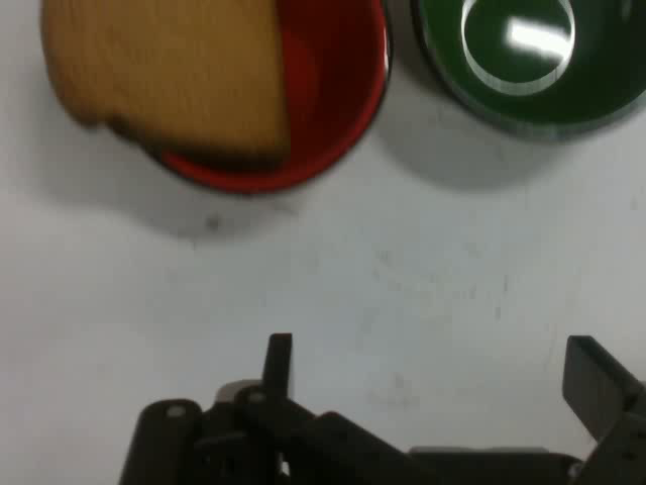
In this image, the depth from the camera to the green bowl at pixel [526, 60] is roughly 347 mm.
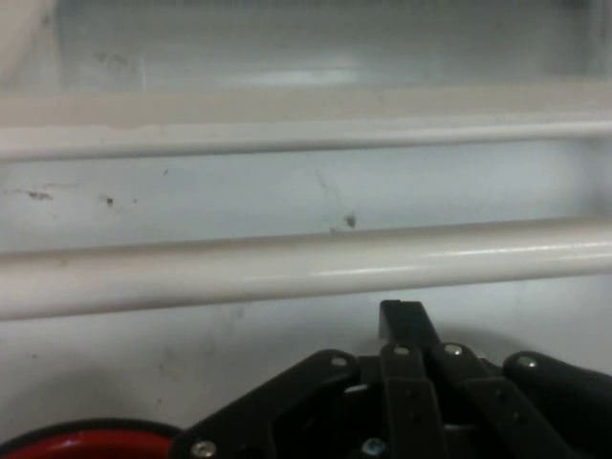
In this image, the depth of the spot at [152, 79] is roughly 327 mm.
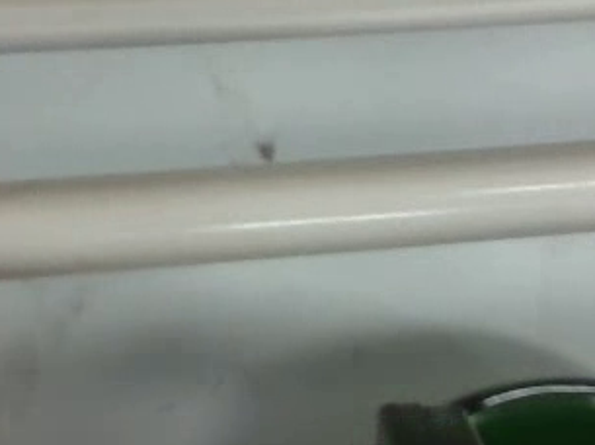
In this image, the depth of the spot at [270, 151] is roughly 378 mm.
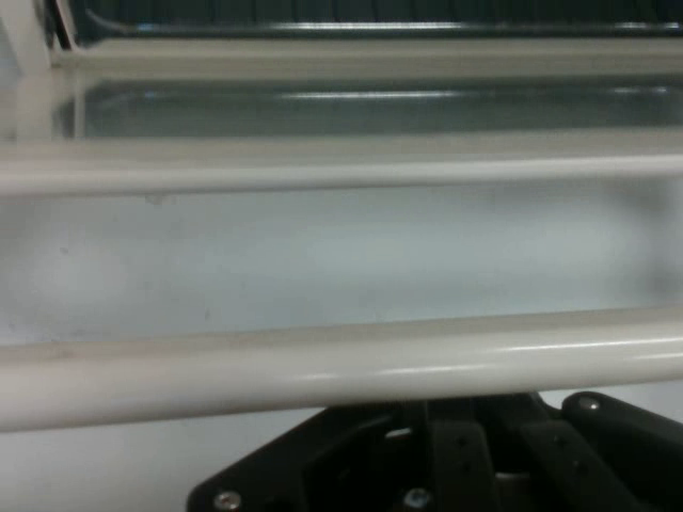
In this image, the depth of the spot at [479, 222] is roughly 348 mm.
